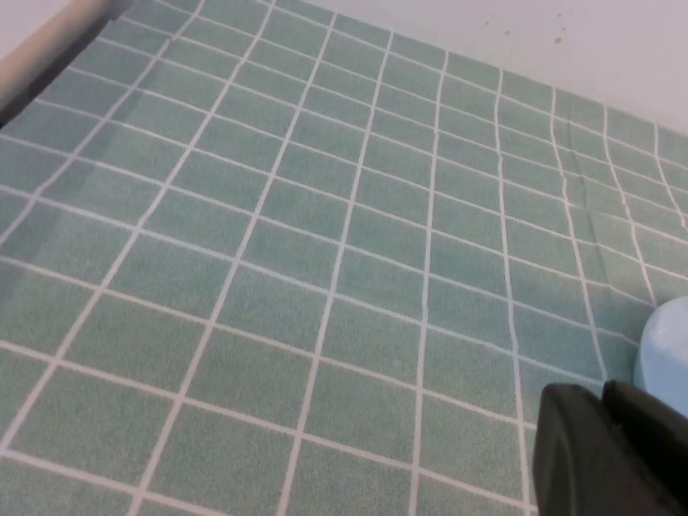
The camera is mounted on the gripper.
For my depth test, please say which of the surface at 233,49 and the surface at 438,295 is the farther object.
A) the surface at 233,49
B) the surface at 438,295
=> A
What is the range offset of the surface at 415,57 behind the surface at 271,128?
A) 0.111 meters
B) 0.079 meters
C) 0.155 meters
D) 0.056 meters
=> C
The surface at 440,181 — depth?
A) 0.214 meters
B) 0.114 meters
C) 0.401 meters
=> C
